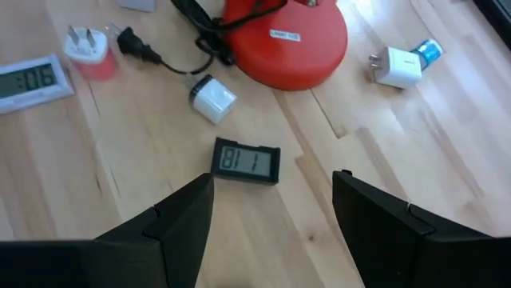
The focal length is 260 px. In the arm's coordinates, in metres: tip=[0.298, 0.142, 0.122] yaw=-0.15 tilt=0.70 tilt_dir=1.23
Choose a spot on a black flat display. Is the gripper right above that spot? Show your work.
Black flat display: at (245, 161)
Spot straight below the gripper: (240, 212)
Error right in the picture ≈ 0.001 m
Error up in the picture ≈ 0.046 m
Picture right, in the arm's axes = (cos(yaw), sin(yaw)) = (cos(-0.15), sin(-0.15)) = (0.989, -0.149)
Picture up, in the arm's axes = (-sin(yaw), cos(yaw)) = (0.149, 0.989)
Move = error right × picture right + error up × picture up = 0.001 × (0.989, -0.149) + 0.046 × (0.149, 0.989) = (0.008, 0.045) m
Goal = tip + move = (0.298, 0.142) + (0.008, 0.045) = (0.306, 0.187) m
Distance to move = √(0.008² + 0.045²) = 0.046 m
Lined up (within 0.02 m)? 0.046 ≥ 0.02, so no
